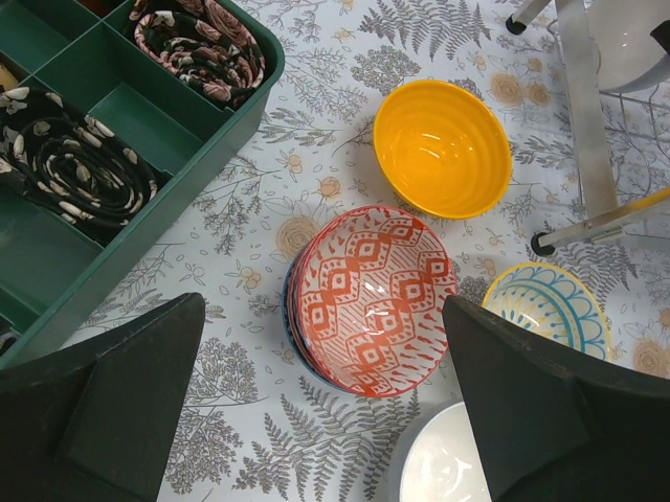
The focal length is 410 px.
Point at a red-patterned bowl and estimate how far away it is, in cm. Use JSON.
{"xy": [375, 276], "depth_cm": 30.2}
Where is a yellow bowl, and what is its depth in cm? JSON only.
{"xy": [443, 152], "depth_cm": 37.6}
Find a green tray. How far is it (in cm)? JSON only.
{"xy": [73, 65], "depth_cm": 27.5}
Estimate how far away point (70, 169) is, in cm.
27.5
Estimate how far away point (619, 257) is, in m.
0.42
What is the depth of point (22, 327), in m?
0.26
